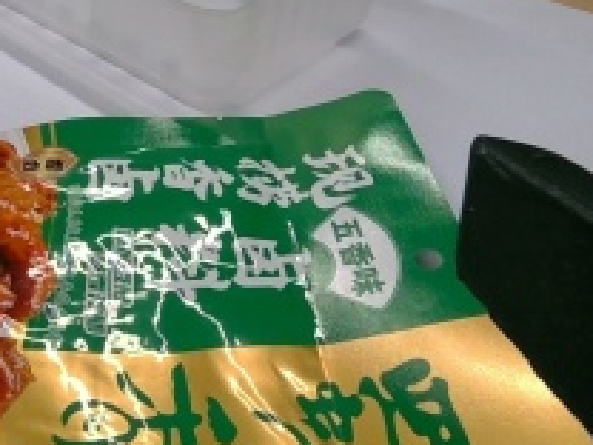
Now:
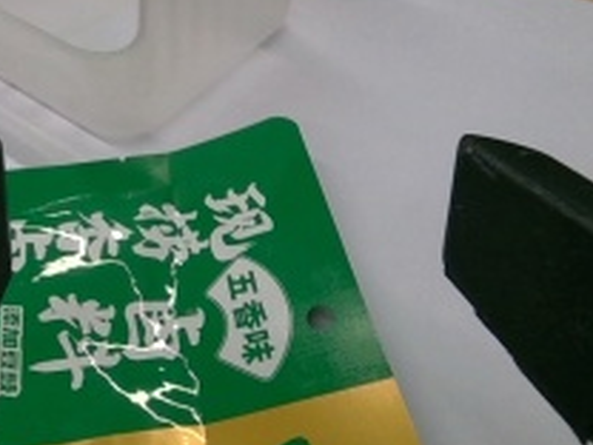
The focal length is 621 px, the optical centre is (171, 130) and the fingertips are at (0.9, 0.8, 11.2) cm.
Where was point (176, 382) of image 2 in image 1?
[288, 308]
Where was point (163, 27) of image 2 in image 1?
out of view
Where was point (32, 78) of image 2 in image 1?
[127, 46]
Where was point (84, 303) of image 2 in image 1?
[192, 234]
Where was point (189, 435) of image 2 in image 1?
[305, 352]
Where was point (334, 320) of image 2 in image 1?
[443, 263]
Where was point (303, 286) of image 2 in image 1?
[409, 233]
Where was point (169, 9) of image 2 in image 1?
out of view
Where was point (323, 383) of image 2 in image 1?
[438, 314]
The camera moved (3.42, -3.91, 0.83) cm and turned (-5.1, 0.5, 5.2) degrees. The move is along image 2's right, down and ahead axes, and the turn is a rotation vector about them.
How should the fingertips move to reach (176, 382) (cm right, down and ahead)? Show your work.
Match in image 1: (288, 308)
Lens distortion: small
With the camera's turn undone = (288, 308) rotated by (5.1, -0.5, -5.2) degrees = (293, 239)
Disparity in y = 239 - 382 = -143 px
Pixels from centre = 239 - 130 = 109 px
Depth = (focal length * move down - pixels from centre * move ahead) / disparity = (621 * (-3.91) - 109 * 0.83) / (-143) = (-2428.11 - 90.47) / (-143) = -2518.58 / (-143) = 17.6 cm
Right of the camera = (x - centre x) * depth / focal length = (176 - 171) * 17.6 / 621 = 0.1 cm
Down from the camera = (y - centre y) * depth / focal length = (382 - 130) * 17.6 / 621 = 7.1 cm
From the fingertips = (right, down, depth) - fingertips = (0.1, 7.1, 17.6) - (0.9, 0.8, 11.2) = (-0.8, 6.3, 6.4) cm
Between the fingers? no
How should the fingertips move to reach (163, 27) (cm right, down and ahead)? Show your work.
Match in image 1: out of view, so can't triangulate
Depth by eye ~ 22.7 cm
Right of the camera = (x - centre x) * depth / focal length = (163 - 171) * 22.7 / 621 = -0.3 cm
Down from the camera = (y - centre y) * depth / focal length = (27 - 130) * 22.7 / 621 = -3.8 cm
From the fingertips = (right, down, depth) - fingertips = (-0.3, -3.8, 22.7) - (0.9, 0.8, 11.2) = (-1.2, -4.6, 11.5) cm
Between the fingers? no
